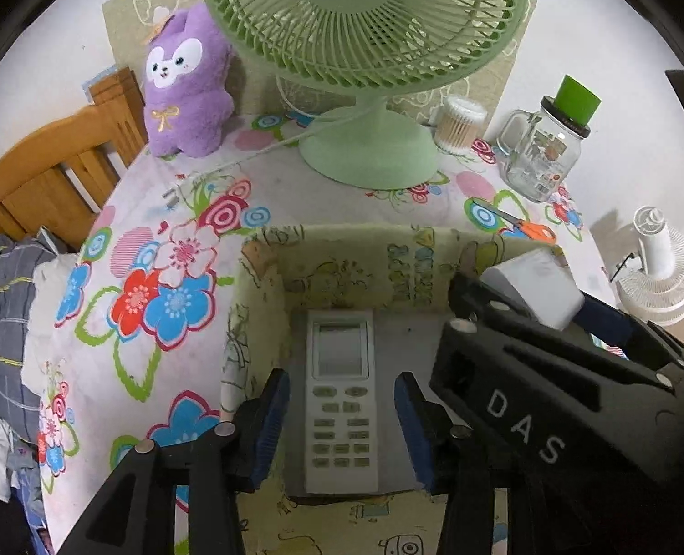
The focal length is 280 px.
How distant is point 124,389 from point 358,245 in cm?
22.1

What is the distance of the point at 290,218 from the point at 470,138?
0.888ft

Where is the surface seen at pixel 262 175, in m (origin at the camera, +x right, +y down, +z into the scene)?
(-0.088, -0.116, 0.292)

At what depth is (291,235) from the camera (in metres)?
0.130

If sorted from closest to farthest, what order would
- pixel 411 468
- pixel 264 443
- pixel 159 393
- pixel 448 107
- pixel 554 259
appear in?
pixel 264 443
pixel 554 259
pixel 411 468
pixel 159 393
pixel 448 107

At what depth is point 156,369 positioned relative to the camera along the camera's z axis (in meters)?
0.181

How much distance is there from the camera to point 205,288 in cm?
22.0

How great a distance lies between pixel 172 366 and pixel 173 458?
15.3cm

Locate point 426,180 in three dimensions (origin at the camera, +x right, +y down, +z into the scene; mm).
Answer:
(97, -114, 303)

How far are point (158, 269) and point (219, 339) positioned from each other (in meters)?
0.102

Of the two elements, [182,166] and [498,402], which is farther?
[182,166]

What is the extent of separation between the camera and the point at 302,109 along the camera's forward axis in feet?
1.205

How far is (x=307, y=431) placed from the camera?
0.147 metres

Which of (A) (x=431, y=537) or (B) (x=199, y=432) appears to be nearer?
(A) (x=431, y=537)

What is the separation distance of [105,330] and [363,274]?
24.3 centimetres

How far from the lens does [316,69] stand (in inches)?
6.47

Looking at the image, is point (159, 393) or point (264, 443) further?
point (159, 393)

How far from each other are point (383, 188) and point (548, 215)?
0.245 metres

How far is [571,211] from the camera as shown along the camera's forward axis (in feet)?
1.061

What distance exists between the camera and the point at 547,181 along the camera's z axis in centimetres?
27.6

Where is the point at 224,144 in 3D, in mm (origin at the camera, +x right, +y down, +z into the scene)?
(-156, -183, 324)

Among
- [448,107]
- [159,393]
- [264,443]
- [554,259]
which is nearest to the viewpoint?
[264,443]

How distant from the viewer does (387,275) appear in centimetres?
16.0
